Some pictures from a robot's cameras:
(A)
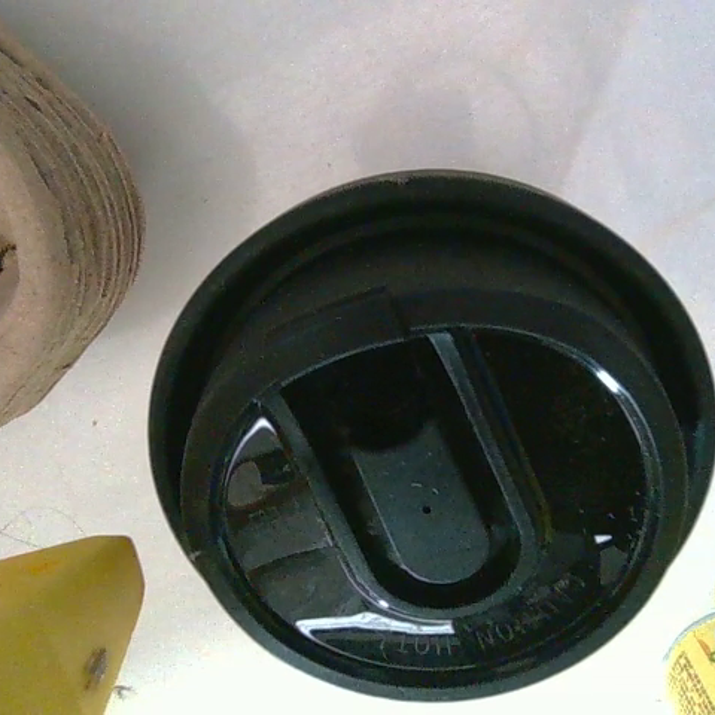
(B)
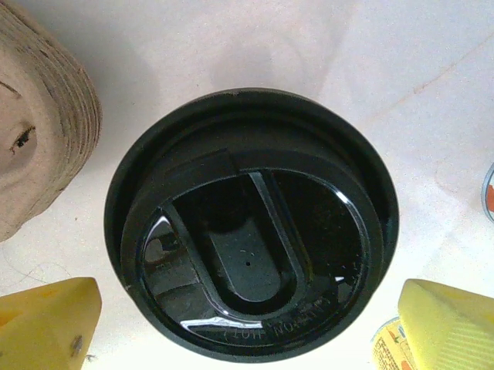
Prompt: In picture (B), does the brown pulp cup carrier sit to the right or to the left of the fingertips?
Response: left

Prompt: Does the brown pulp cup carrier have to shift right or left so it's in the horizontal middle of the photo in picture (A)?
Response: right

